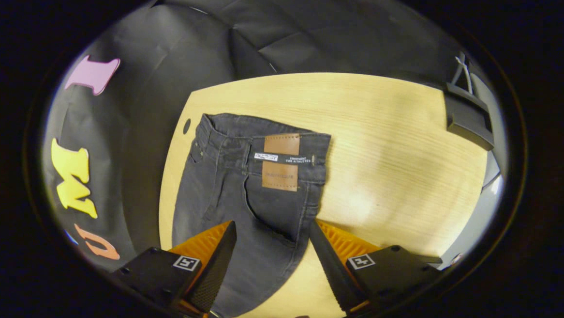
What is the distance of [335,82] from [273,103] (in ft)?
0.34

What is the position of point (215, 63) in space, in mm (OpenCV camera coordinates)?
(-264, -443, 476)

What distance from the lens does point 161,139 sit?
461mm

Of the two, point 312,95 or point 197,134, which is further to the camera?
point 197,134

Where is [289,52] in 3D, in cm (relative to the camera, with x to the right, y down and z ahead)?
(4.5, -53.4, 53.9)

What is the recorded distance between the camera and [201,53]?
0.41 meters

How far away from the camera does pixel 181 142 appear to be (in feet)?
1.37

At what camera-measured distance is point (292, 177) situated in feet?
0.57

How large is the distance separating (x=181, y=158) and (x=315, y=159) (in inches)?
15.99

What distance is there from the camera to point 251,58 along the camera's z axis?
0.57 meters

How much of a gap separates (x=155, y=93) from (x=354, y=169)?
0.64m

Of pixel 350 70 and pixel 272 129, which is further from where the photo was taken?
pixel 350 70

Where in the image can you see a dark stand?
(467, 114)

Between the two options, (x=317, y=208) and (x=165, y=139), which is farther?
(x=165, y=139)

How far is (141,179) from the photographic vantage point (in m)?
0.42

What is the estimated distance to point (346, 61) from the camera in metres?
0.53

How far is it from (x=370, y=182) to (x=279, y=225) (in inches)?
4.71

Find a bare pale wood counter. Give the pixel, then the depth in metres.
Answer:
(397, 141), 0.124 metres

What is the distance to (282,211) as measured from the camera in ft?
0.58
